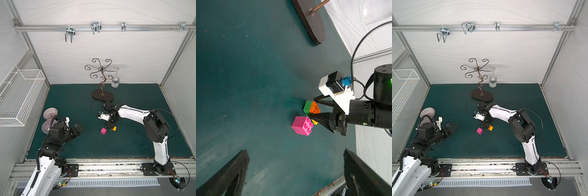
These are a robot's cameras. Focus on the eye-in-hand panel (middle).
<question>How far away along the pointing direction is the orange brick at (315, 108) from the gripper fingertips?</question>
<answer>approx. 0.193 meters</answer>
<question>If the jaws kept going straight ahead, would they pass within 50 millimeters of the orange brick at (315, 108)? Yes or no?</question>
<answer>no</answer>
